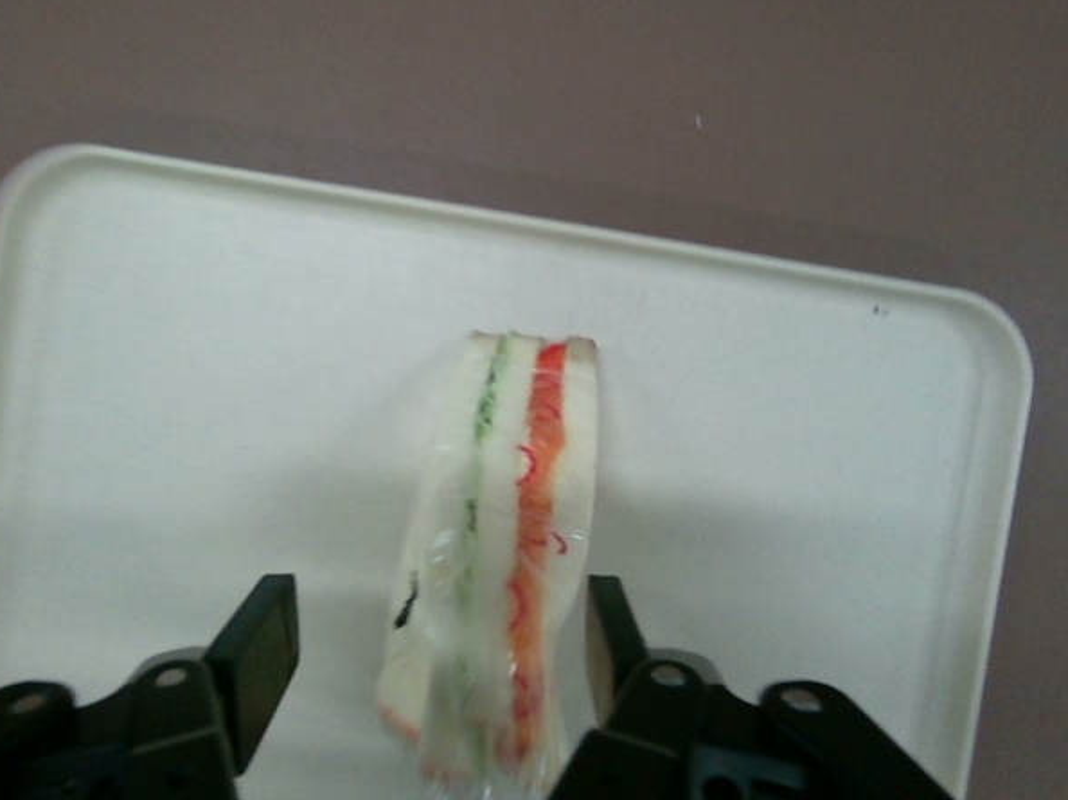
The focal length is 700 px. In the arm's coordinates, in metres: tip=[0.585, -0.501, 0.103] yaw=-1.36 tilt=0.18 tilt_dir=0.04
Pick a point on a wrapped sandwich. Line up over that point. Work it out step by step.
Wrapped sandwich: at (504, 556)
Going straight down, the gripper lands at: (451, 561)
Offset right in the image ≈ 0.015 m
Offset up in the image ≈ 0.002 m
Image right, in the arm's axes = (cos(yaw), sin(yaw)) = (cos(-1.36), sin(-1.36)) = (0.209, -0.978)
Image up, in the arm's axes = (-sin(yaw), cos(yaw)) = (0.978, 0.209)
Move = offset right × image right + offset up × image up = 0.015 × (0.209, -0.978) + 0.002 × (0.978, 0.209) = (0.005, -0.014) m
Target = tip + move = (0.585, -0.501) + (0.005, -0.014) = (0.590, -0.515) m
Length of the move = √(0.005² + (-0.014)²) = 0.015 m
Lined up before the move (within 0.02 m)? 0.015 < 0.02, so yes
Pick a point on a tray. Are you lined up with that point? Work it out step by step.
Tray: at (189, 389)
Going straight down, the gripper lands at: (451, 561)
Offset right in the image ≈ -0.098 m
Offset up in the image ≈ 0.051 m
Image right, in the arm's axes = (cos(yaw), sin(yaw)) = (cos(-1.36), sin(-1.36)) = (0.209, -0.978)
Image up, in the arm's axes = (-sin(yaw), cos(yaw)) = (0.978, 0.209)
Move = offset right × image right + offset up × image up = -0.098 × (0.209, -0.978) + 0.051 × (0.978, 0.209) = (0.029, 0.107) m
Target = tip + move = (0.585, -0.501) + (0.029, 0.107) = (0.614, -0.394) m
Length of the move = √(0.029² + 0.107²) = 0.111 m
Lined up (within 0.02 m)? 0.111 ≥ 0.02, so no
